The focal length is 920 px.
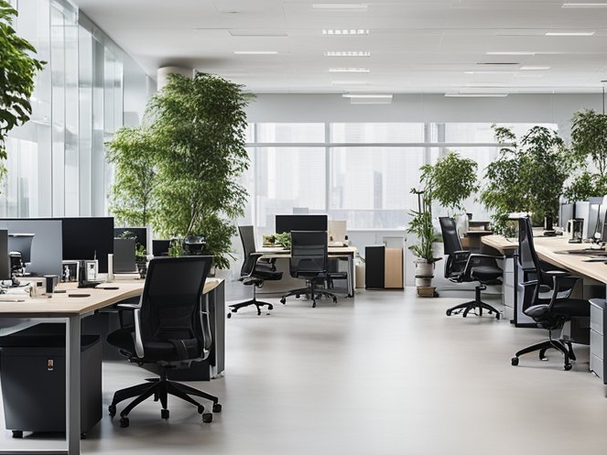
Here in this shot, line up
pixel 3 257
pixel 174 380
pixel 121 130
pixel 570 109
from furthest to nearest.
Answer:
pixel 570 109 → pixel 121 130 → pixel 174 380 → pixel 3 257

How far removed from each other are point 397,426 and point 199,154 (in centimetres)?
523

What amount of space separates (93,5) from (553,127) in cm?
961

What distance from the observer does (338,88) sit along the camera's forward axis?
1623cm

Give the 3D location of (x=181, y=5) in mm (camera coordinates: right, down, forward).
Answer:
(-1266, -2322, 9676)

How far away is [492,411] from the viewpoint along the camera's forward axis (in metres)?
6.03

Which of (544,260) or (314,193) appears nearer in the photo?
(544,260)

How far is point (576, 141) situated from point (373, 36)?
2816 millimetres

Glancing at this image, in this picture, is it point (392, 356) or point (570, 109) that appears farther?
point (570, 109)

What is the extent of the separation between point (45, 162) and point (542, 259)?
191 inches

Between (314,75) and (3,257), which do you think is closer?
(3,257)

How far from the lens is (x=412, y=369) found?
7.66 metres

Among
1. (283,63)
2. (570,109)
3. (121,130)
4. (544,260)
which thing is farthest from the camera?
(570,109)

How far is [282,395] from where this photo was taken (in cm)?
664

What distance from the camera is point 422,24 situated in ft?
34.1

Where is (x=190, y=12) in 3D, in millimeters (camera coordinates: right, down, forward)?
(-1213, -2326, 10018)

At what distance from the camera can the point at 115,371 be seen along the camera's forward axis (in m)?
7.88

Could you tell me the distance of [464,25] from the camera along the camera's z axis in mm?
10423

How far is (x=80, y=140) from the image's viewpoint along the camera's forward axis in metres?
10.6

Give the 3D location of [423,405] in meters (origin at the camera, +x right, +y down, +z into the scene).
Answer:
(0.82, 1.22, 6.26)

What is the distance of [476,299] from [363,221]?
5.90 meters

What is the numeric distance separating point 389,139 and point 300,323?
7.03m

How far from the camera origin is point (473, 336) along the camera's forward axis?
31.6 ft
